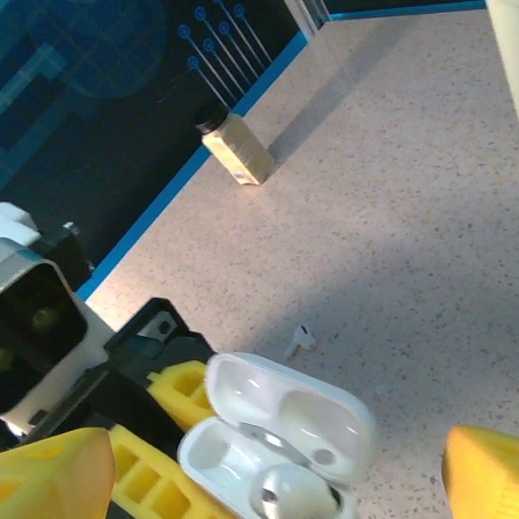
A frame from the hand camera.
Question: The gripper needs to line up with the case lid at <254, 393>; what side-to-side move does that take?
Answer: left by 6 mm

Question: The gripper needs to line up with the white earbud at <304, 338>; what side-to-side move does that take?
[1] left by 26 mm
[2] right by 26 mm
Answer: 2

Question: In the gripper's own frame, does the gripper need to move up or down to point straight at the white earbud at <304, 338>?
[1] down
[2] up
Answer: 1

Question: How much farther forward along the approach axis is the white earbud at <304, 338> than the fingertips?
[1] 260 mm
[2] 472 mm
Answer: 1

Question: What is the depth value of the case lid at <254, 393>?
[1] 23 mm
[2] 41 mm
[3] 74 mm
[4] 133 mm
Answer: 4

